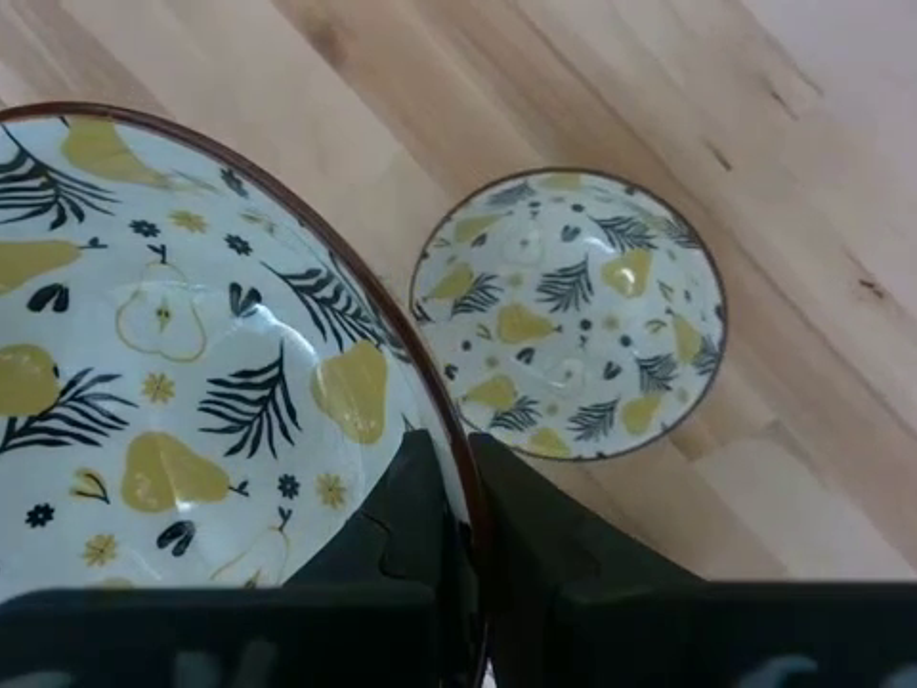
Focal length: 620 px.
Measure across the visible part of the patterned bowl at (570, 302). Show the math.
True size ~ 11.7 cm
Opposite edges: (510, 178), (638, 446)
Apparent size = sqrt((638 - 510)**2 + (446 - 178)**2) = 297 px
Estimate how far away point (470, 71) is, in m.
0.271
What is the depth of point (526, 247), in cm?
27.2
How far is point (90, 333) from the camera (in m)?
0.134
